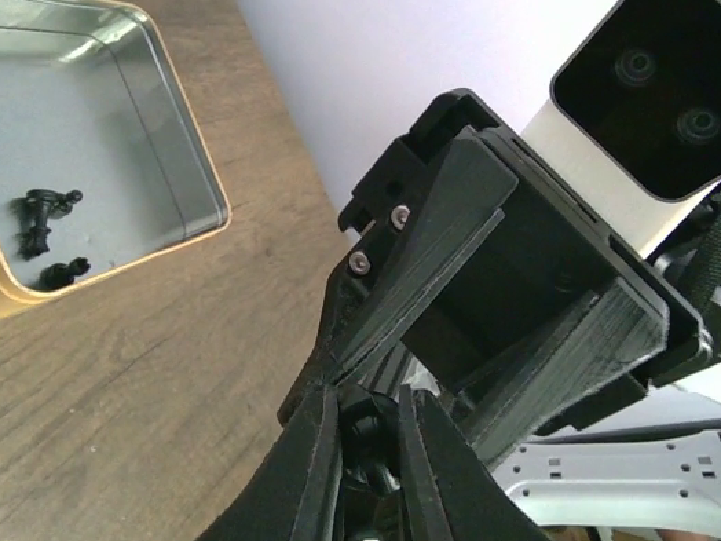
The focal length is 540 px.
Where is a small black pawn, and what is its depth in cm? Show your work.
Position in the image: (57, 276)
Opposite edges: (42, 282), (88, 264)
Apparent size = √((88 - 42)² + (282 - 264)²) = 49 px
Real size ≈ 3.2 cm
Distance = focal length · real size / apparent size = 540 · 3.2 / 49 = 35.3 cm
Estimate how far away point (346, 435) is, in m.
0.09
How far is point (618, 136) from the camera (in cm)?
13.5
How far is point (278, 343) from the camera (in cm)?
51.9
